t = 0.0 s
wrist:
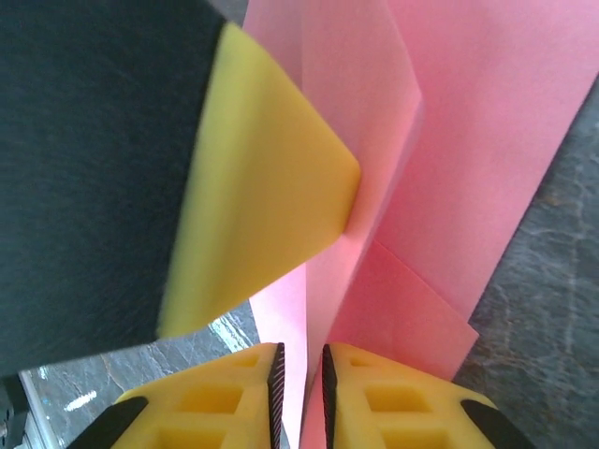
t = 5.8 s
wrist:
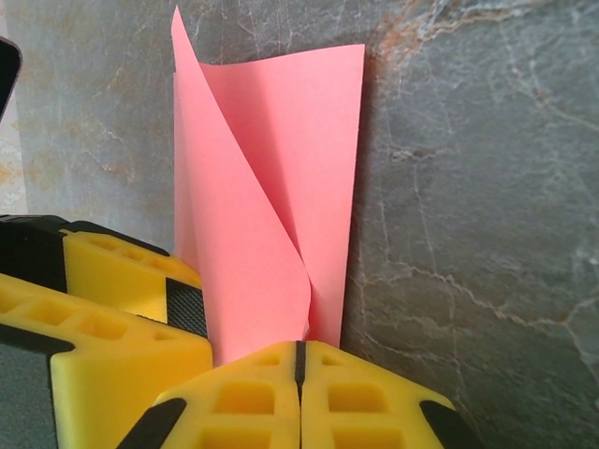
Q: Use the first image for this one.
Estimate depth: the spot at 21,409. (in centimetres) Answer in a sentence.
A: That's 28.8 cm.
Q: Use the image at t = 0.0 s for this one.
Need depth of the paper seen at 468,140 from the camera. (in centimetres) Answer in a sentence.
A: The camera is 7.7 cm from the paper seen at 468,140.
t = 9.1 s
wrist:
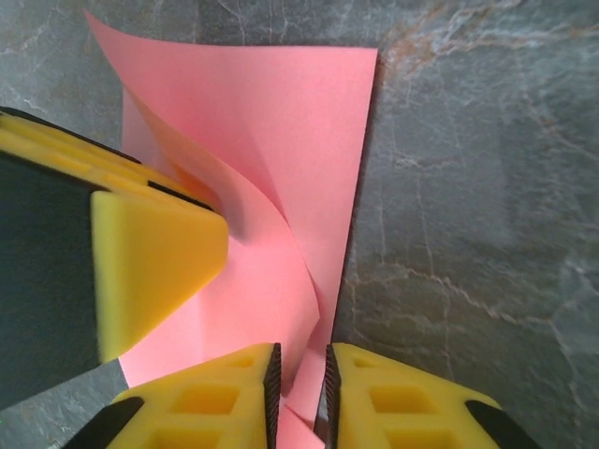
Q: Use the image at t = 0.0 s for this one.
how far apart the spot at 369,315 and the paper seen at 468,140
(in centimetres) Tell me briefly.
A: Around 4.8 cm, point to point.
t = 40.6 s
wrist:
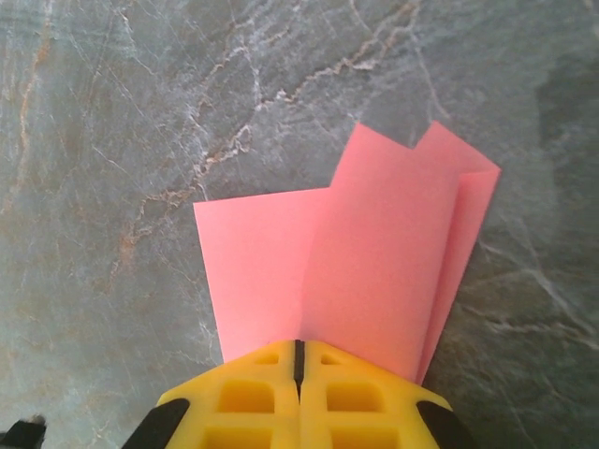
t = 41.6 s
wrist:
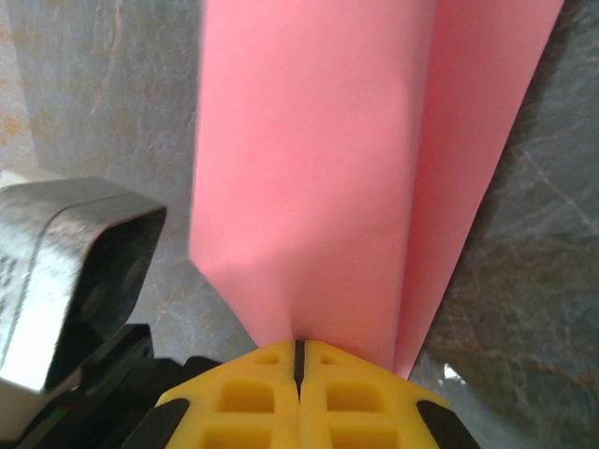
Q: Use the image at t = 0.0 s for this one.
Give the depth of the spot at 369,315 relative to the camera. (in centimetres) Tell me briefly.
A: Estimated at 9.4 cm.
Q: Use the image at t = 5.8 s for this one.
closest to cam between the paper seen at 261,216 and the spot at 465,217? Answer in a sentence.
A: It looks like the spot at 465,217 is nearer.
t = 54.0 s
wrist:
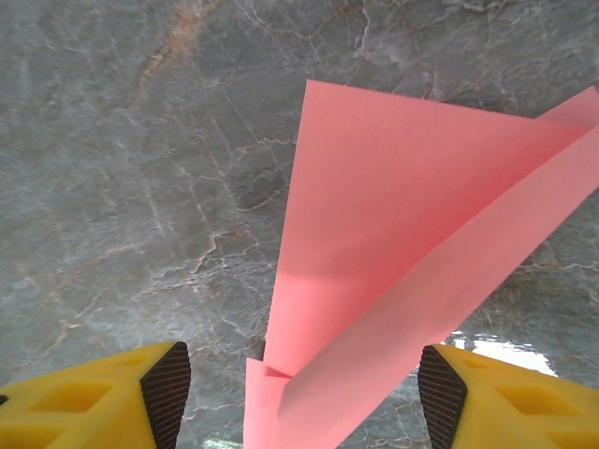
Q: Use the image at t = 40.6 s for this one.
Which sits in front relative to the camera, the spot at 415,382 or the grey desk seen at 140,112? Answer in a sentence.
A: The spot at 415,382 is in front.
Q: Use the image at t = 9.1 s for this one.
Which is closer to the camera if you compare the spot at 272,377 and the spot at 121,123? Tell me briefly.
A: Going with the spot at 272,377.
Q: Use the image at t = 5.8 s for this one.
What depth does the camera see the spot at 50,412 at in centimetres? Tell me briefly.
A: 7.4 cm or so.
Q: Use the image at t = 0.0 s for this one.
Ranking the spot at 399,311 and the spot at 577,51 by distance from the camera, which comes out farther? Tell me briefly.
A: Farther: the spot at 399,311
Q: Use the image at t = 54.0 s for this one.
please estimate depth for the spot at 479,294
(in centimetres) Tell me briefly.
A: 10.5 cm.
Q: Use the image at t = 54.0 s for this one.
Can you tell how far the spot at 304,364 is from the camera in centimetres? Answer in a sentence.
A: I'd estimate 12.9 cm.
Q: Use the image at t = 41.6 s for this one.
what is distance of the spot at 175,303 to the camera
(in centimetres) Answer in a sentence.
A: I'd estimate 21.8 cm.
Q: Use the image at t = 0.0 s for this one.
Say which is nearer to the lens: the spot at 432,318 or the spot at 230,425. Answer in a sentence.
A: The spot at 230,425 is closer.
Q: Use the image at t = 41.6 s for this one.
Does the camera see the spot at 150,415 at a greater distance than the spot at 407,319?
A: Nope.
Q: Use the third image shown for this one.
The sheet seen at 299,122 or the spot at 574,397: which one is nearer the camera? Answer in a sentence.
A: I'd say the spot at 574,397.
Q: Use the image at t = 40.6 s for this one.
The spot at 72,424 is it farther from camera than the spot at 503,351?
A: Yep.
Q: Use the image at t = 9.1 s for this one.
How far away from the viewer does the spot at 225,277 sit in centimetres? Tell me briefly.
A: Depth: 11.3 cm.
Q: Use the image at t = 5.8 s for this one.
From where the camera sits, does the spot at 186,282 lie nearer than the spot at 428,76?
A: Nope.
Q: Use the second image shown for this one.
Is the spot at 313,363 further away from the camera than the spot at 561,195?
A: Yep.
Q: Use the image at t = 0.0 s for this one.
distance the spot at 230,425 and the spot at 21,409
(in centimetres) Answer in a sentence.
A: That's roughly 33.5 cm.
